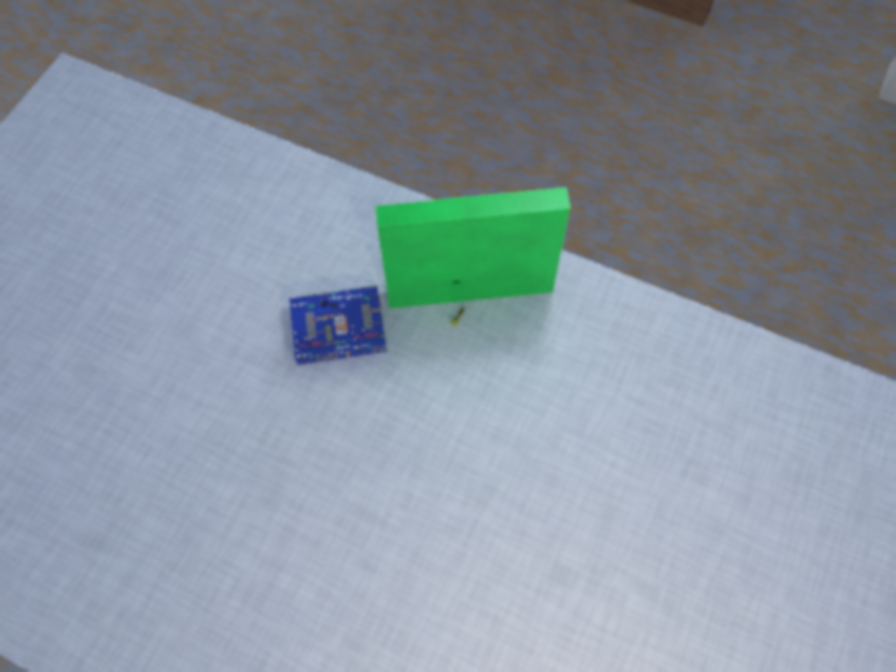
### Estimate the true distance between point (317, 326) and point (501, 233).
About 10.4 in

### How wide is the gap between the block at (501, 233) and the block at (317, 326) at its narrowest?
About 0.4 in

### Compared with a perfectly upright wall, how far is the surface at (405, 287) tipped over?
About 0°

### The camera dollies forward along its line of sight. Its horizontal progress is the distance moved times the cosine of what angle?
About 64°

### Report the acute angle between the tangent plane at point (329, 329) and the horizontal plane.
About 0°

